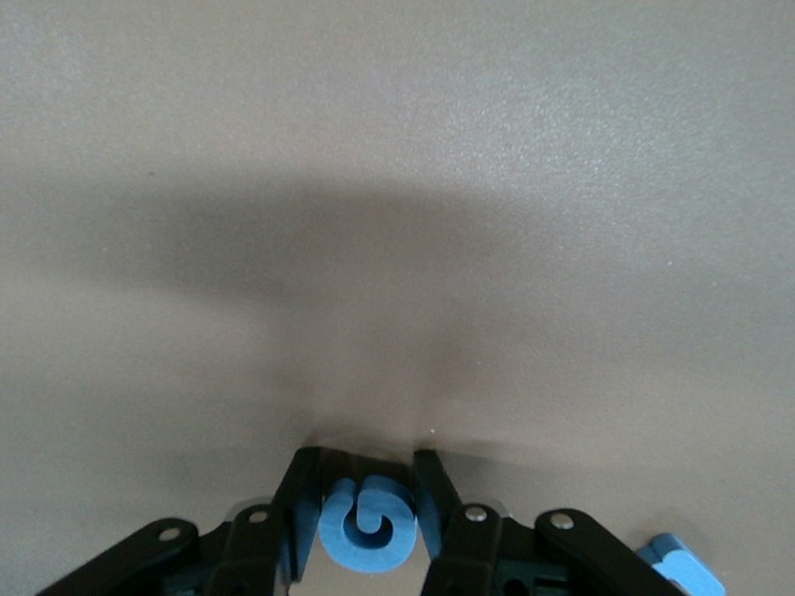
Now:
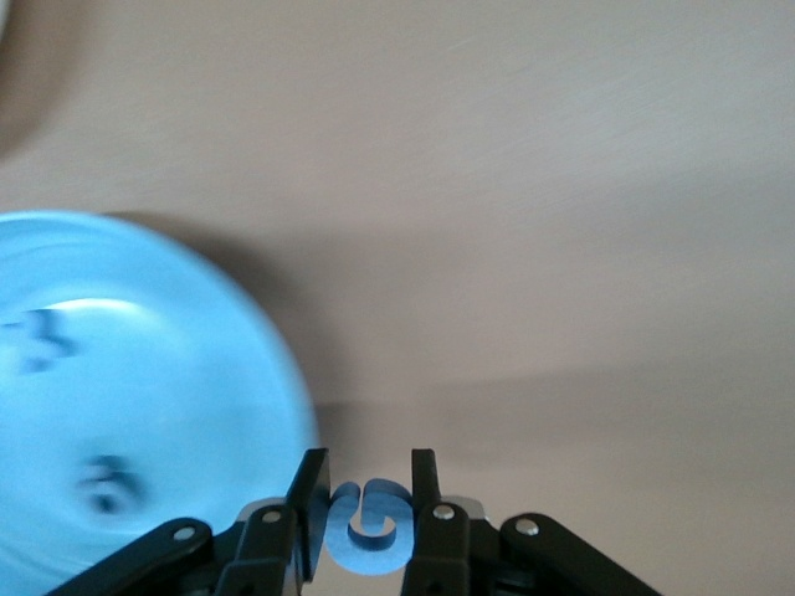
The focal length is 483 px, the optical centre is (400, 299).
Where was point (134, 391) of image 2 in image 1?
out of view
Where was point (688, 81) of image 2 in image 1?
out of view
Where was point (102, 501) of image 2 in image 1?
out of view
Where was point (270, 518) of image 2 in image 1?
on the gripper
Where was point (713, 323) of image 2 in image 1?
out of view
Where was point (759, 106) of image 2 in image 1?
out of view
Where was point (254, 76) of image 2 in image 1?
out of view
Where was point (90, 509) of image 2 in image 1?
out of view
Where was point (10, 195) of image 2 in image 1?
out of view
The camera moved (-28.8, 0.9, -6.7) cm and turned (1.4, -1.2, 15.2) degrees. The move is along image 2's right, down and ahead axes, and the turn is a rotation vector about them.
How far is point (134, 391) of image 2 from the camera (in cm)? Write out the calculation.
Same point in image 1: out of view, so can't triangulate
Estimated depth: about 21.6 cm
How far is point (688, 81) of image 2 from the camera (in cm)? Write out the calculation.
Same point in image 1: out of view, so can't triangulate
Estimated depth: about 19.2 cm
